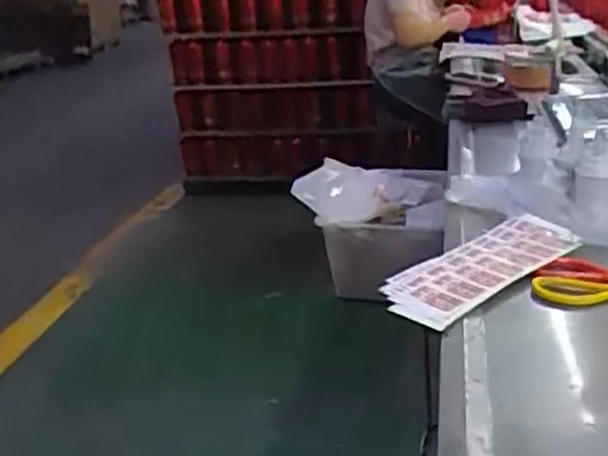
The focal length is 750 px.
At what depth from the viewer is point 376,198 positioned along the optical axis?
2433 millimetres

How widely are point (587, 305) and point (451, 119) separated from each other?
966 millimetres

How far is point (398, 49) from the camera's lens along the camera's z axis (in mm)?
2669

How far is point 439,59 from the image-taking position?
259.3 cm

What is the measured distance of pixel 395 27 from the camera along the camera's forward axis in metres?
2.630

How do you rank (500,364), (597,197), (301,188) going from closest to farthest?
1. (500,364)
2. (597,197)
3. (301,188)

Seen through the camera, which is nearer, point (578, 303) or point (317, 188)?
point (578, 303)

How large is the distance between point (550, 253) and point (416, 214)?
1436 millimetres

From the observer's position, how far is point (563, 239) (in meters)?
0.991

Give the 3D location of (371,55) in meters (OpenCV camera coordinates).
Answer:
(0.261, -0.652, 2.883)

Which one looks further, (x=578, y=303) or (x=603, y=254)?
(x=603, y=254)

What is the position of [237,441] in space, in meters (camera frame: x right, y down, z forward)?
(-0.141, 0.463, 1.632)

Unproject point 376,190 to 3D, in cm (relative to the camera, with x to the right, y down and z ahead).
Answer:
(23.4, -12.0, 240.1)

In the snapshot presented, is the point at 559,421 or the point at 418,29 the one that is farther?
the point at 418,29

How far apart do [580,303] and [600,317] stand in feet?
0.217

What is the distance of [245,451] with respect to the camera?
1.588 m

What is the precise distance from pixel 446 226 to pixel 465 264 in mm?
1260

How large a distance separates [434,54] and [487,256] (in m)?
1.742

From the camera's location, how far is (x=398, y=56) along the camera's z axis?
2738mm

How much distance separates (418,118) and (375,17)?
0.409 meters

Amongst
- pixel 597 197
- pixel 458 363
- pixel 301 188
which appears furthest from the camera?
pixel 301 188

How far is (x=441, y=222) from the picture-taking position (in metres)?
2.208

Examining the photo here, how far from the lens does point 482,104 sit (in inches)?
66.59
